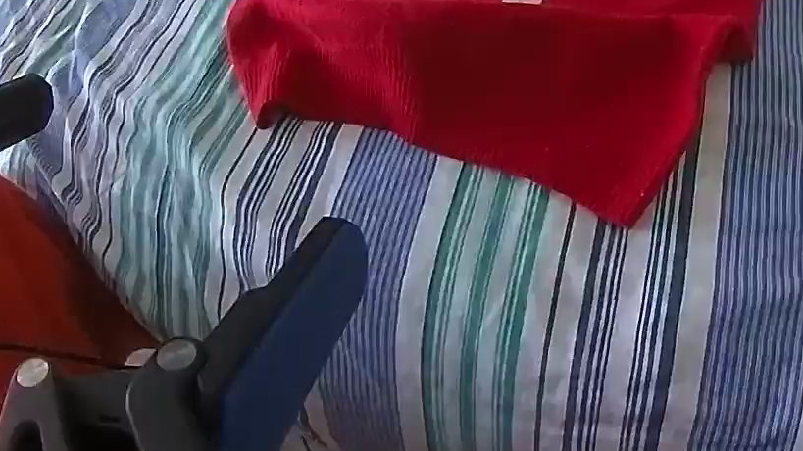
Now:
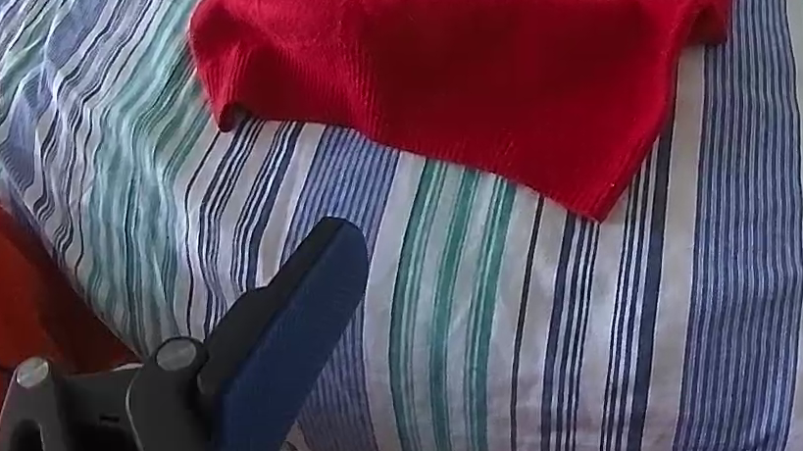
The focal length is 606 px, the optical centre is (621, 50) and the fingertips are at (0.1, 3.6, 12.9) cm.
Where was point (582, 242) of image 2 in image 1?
[611, 247]
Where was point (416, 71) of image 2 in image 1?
[454, 78]
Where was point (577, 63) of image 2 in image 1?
[610, 76]
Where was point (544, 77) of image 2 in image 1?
[579, 89]
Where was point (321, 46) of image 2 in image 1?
[361, 50]
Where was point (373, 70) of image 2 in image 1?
[412, 75]
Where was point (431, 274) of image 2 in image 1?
[467, 272]
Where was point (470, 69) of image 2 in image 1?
[507, 78]
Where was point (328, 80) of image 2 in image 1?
[368, 84]
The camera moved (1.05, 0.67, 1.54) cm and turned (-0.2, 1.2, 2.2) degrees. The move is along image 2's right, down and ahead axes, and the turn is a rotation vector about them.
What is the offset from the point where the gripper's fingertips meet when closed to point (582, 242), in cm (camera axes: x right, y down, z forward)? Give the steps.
Same point in image 1: (611, 247)
Lens distortion: small
Corrected for the turn = (611, 247) rotated by (0.2, -1.2, -2.2) degrees = (606, 245)
Shift in x = 606 - 582 = 24 px
Pixels from centre = 606 - 621 = -15 px
Depth = (focal length * move right - pixels from centre * move ahead) / shift = (606 * 1.05 - (-15) * 1.54) / 24 = (636.3 - (-23.1)) / 24 = 659.4 / 24 = 27.5 cm
Right of the camera ~ -1.9 cm
Down from the camera ~ 9.1 cm
Offset = (right, down, depth) - fingertips = (-1.9, 9.1, 27.5) - (0.1, 3.6, 12.9) = (-2.0, 5.5, 14.6) cm
If I closed now, would that point be between the fingertips? no
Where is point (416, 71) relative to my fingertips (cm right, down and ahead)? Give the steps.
Same point in image 1: (454, 78)
Lens distortion: too large to triangulate
Depth by eye ~ 30.0 cm
Right of the camera ~ -10.6 cm
Down from the camera ~ 1.1 cm
Offset = (right, down, depth) - fingertips = (-10.6, 1.1, 30.0) - (0.1, 3.6, 12.9) = (-10.7, -2.5, 17.1) cm
If I closed now, would that point be between the fingertips? no
